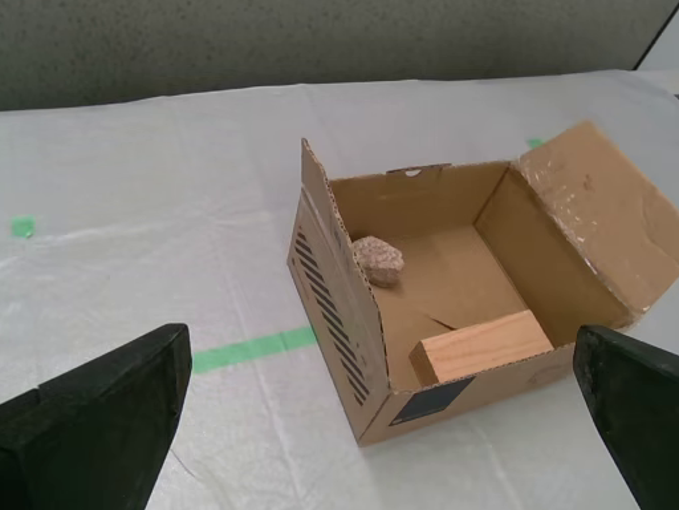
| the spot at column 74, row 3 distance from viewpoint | 63.1cm |
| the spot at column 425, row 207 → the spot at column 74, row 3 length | 49.1cm |
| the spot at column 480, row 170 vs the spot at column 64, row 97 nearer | the spot at column 480, row 170 |
